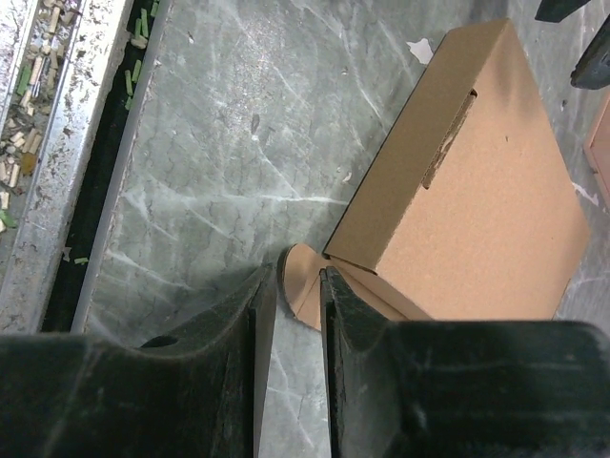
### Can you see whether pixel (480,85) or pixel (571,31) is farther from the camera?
pixel (571,31)

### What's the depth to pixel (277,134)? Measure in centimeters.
14.4 cm

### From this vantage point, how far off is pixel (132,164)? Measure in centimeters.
11.6 cm

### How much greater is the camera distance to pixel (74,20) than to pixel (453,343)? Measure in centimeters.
6.7 cm

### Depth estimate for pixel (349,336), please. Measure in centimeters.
7.6 cm

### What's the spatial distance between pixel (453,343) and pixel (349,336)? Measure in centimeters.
4.5 cm

